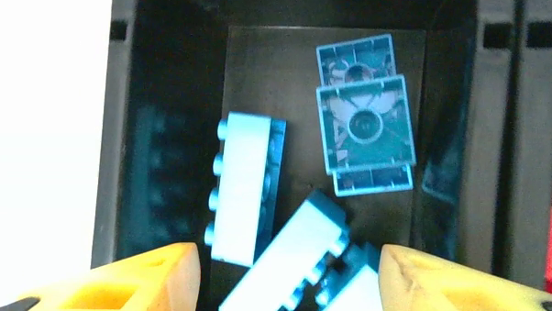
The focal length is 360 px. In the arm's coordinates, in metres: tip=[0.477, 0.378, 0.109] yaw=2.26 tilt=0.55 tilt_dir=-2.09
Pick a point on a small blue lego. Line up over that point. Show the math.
Small blue lego: at (374, 181)
Where the gripper would land: (316, 222)
Error right in the picture ≈ 0.024 m
Error up in the picture ≈ 0.017 m
Picture right, in the arm's axes = (cos(yaw), sin(yaw)) = (cos(2.26), sin(2.26)) = (-0.636, 0.772)
Picture up, in the arm's axes = (-sin(yaw), cos(yaw)) = (-0.772, -0.636)
Move = error right × picture right + error up × picture up = 0.024 × (-0.636, 0.772) + 0.017 × (-0.772, -0.636) = (-0.028, 0.008) m
New position = tip + move = (0.477, 0.378) + (-0.028, 0.008) = (0.449, 0.386) m
Distance to move = √((-0.028)² + 0.008²) = 0.029 m
Lined up before the move (within 0.02 m)? 0.029 ≥ 0.02, so no
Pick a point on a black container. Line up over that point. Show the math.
Black container: at (226, 6)
Where the gripper would land: (316, 222)
Error right in the picture ≈ -0.040 m
Error up in the picture ≈ 0.093 m
Picture right, in the arm's axes = (cos(yaw), sin(yaw)) = (cos(2.26), sin(2.26)) = (-0.636, 0.772)
Picture up, in the arm's axes = (-sin(yaw), cos(yaw)) = (-0.772, -0.636)
Move = error right × picture right + error up × picture up = -0.040 × (-0.636, 0.772) + 0.093 × (-0.772, -0.636) = (-0.046, -0.090) m
New position = tip + move = (0.477, 0.378) + (-0.046, -0.090) = (0.431, 0.288) m
Distance to move = √((-0.046)² + (-0.090)²) = 0.101 m
Lined up before the move (within 0.02 m)? 0.101 ≥ 0.02, so no
